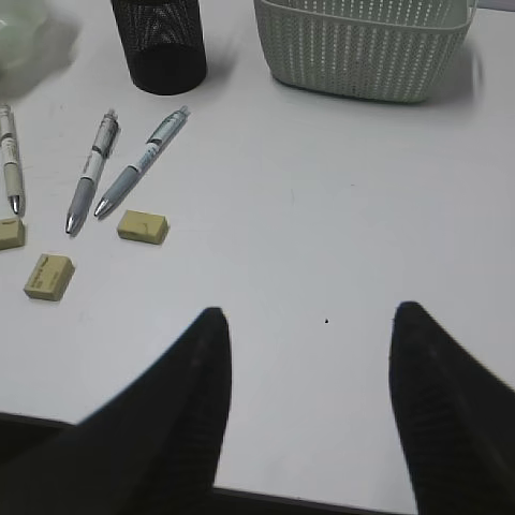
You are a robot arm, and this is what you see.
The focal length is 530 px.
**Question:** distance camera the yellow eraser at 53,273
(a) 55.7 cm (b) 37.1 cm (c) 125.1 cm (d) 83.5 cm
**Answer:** b

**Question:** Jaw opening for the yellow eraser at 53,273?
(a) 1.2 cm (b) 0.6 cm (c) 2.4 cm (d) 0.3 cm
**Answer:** c

